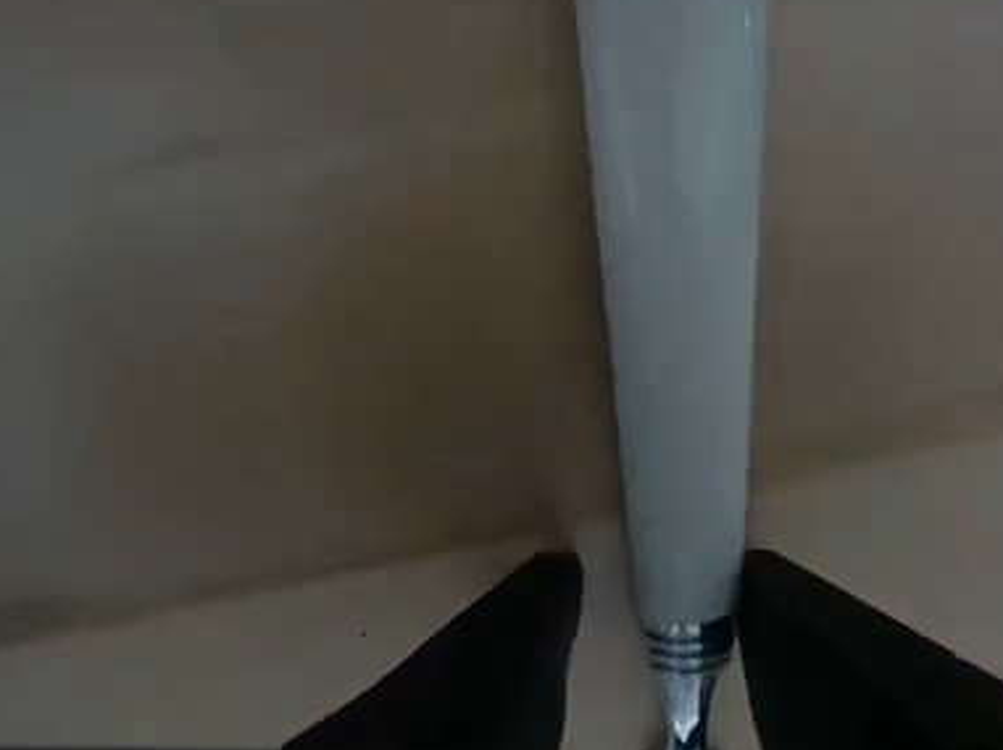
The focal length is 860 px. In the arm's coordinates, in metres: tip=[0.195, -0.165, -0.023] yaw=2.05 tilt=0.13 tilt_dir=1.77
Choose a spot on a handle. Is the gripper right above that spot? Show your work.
Handle: at (667, 14)
Going straight down, the gripper lands at: (661, 594)
Offset right in the picture ≈ -0.003 m
Offset up in the picture ≈ 0.065 m
Picture right, in the arm's axes = (cos(yaw), sin(yaw)) = (cos(2.05), sin(2.05)) = (-0.461, 0.887)
Picture up, in the arm's axes = (-sin(yaw), cos(yaw)) = (-0.887, -0.461)
Move = offset right · picture right + offset up · picture up = -0.003 · (-0.461, 0.887) + 0.065 · (-0.887, -0.461) = (-0.056, -0.033) m
New position = tip + move = (0.195, -0.165) + (-0.056, -0.033) = (0.139, -0.198) m
Length of the move = √((-0.056)² + (-0.033)²) = 0.065 m
Lined up (within 0.02 m)? 0.065 ≥ 0.02, so no
